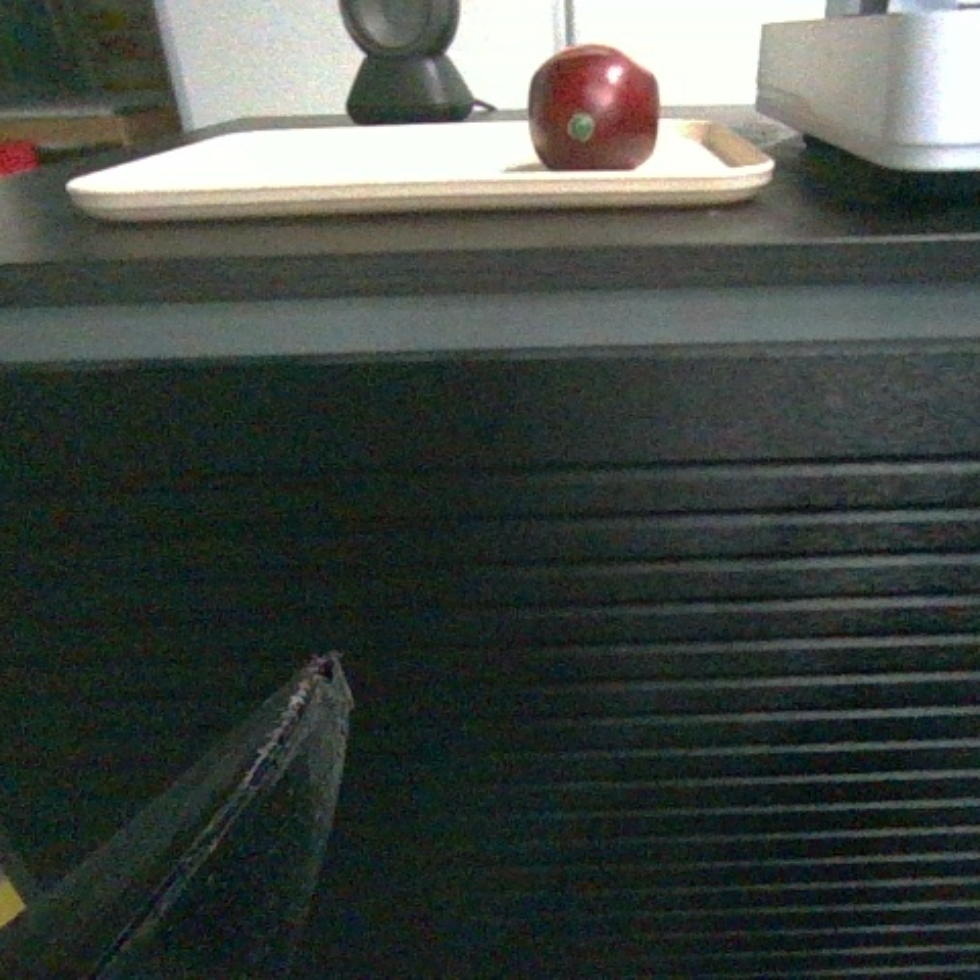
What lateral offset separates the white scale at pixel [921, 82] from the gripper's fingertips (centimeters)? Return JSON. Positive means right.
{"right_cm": 10.4}

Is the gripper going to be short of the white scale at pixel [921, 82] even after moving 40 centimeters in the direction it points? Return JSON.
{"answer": false}

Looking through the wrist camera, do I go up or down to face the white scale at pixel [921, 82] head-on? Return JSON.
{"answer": "up"}

